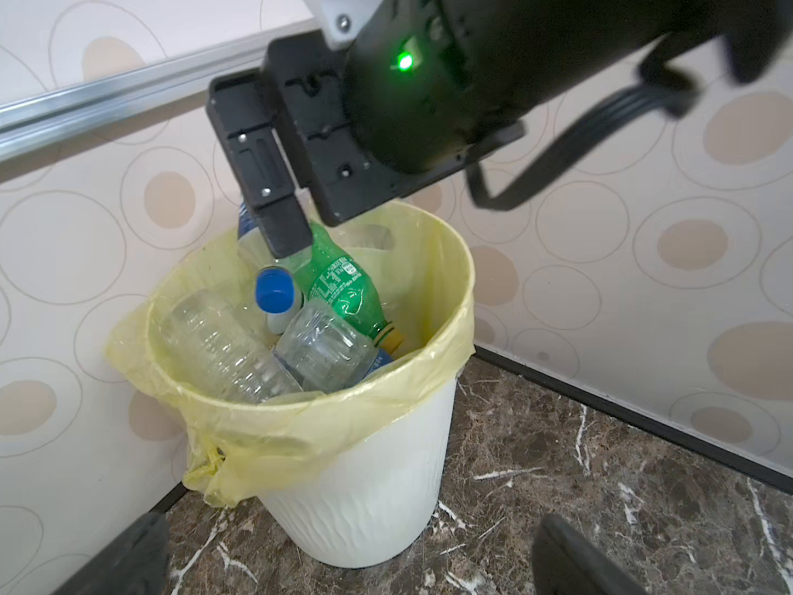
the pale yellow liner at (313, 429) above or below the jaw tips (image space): above
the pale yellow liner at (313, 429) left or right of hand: left
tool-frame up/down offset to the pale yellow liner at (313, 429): 0.059 m down
